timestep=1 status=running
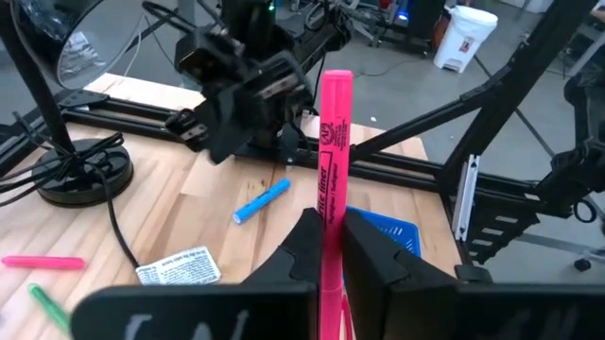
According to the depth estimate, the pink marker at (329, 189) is 0.1 m from the camera.
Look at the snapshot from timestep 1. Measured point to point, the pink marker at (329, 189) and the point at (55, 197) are 0.5 m apart.
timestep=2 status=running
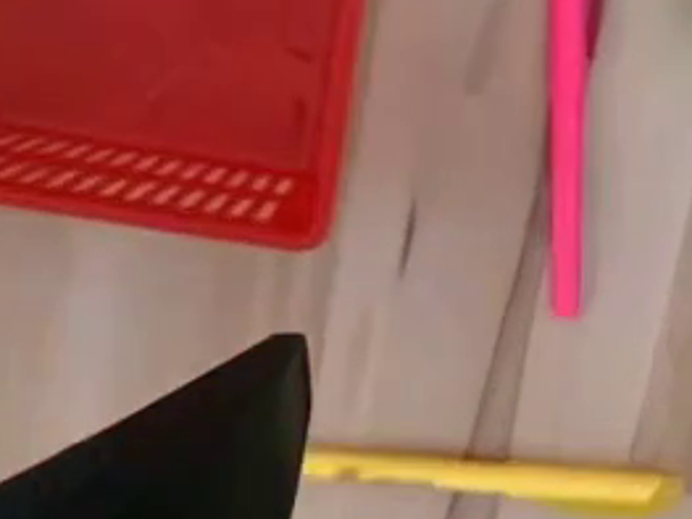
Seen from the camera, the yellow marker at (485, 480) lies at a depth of 0.3 m.
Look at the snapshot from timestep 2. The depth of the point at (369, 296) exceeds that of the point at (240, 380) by 0.2 m.
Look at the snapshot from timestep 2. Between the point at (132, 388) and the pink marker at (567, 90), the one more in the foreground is the pink marker at (567, 90).
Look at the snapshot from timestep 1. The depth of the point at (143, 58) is 2.4 m.
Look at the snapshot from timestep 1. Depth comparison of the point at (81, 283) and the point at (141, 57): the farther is the point at (141, 57).
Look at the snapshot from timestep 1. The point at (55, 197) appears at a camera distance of 0.4 m.
